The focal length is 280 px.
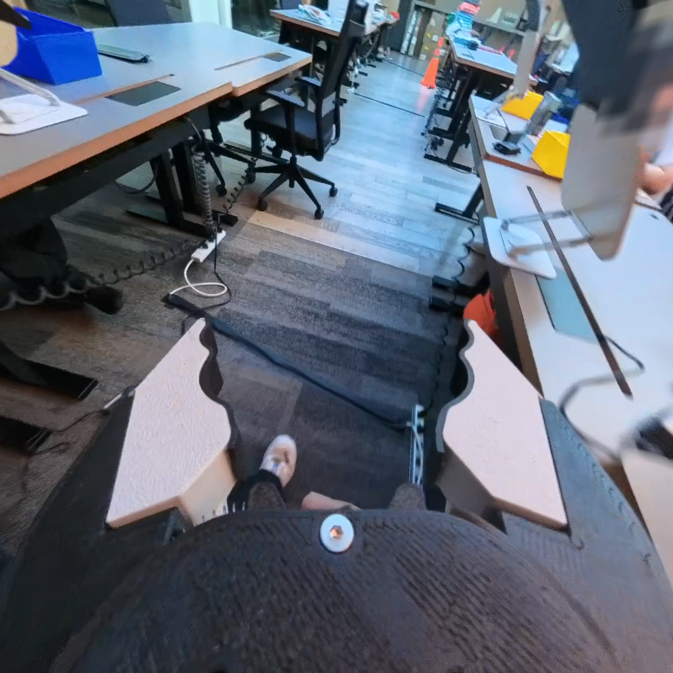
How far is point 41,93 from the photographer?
0.723 meters

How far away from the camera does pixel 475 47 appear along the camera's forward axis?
11.393ft

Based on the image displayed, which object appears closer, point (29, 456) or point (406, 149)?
point (29, 456)

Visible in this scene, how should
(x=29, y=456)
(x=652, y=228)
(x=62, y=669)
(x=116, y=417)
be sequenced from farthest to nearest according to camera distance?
1. (x=652, y=228)
2. (x=29, y=456)
3. (x=116, y=417)
4. (x=62, y=669)

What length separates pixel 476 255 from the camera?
2119 mm

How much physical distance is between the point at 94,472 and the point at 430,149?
4277mm

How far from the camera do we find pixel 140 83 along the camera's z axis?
960 mm

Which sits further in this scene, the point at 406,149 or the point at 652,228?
the point at 406,149

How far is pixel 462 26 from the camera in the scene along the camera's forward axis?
4.836m

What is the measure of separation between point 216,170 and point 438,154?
9.011 ft

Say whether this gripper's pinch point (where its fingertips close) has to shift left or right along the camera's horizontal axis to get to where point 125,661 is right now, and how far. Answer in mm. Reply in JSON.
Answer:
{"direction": "left", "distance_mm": 28}

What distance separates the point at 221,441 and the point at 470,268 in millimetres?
2213

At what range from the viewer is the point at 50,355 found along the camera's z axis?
108.5 cm

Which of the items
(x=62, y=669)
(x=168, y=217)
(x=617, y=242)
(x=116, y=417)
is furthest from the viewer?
(x=168, y=217)

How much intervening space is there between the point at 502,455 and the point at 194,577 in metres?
0.066

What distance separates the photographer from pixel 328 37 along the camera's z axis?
276.1cm

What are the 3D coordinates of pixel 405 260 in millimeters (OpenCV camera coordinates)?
(461, -509, 1901)

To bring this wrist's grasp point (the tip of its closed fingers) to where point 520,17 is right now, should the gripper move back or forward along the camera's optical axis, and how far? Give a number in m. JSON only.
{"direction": "forward", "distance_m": 4.151}

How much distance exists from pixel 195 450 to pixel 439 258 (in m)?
2.150

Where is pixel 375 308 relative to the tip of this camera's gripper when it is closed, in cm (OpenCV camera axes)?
(21.6, -14.3, 142.1)

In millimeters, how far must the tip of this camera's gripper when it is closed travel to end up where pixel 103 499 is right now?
116

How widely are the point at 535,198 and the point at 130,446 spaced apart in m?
1.323

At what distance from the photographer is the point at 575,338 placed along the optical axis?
0.577 m

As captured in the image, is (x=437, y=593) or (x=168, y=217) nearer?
(x=437, y=593)

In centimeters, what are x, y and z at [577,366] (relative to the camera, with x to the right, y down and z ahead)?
(45.1, 5.5, 52.7)

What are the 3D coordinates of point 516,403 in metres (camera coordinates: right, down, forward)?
(0.051, 0.019, 0.081)

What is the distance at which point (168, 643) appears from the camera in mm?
38
